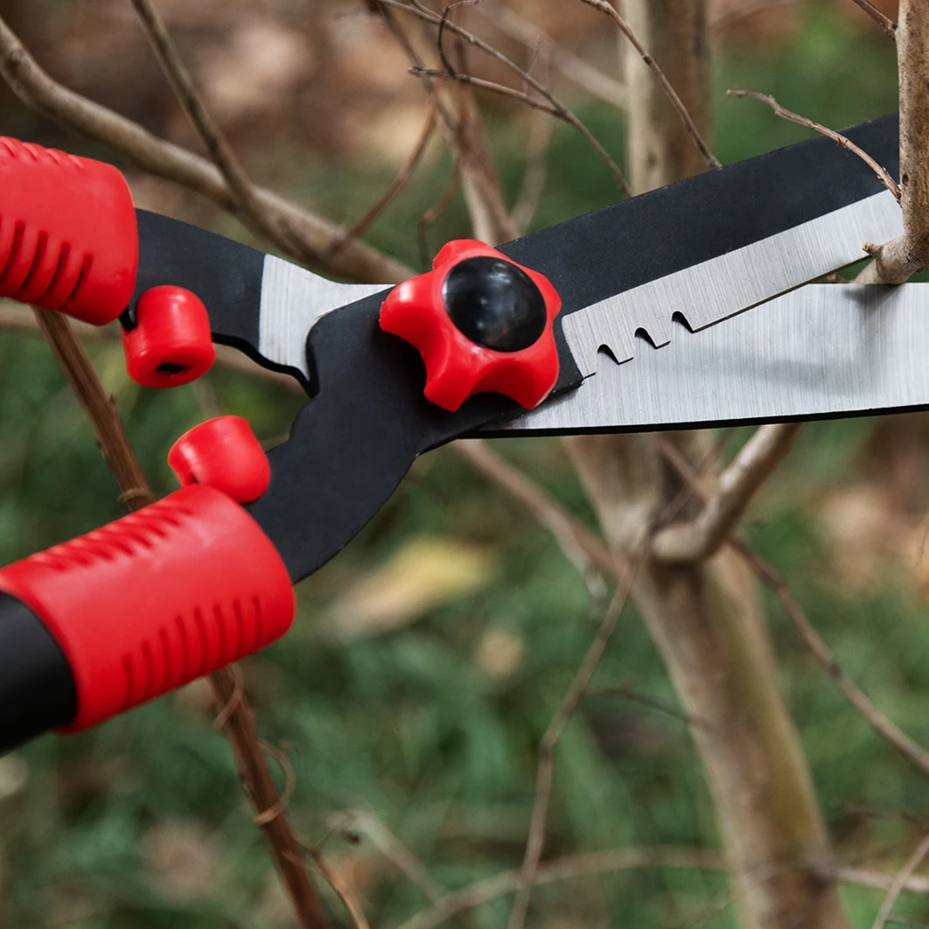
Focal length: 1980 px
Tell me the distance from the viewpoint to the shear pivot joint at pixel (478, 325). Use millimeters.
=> ~536 millimeters.
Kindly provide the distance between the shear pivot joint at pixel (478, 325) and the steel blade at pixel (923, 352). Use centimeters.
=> ~12.7 centimeters.
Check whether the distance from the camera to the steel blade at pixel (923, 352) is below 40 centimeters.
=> No.
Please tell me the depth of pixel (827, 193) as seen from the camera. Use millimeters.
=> ~577 millimeters.
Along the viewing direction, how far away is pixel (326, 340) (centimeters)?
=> ~55.5 centimeters.
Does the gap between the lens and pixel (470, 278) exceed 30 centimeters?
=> Yes.
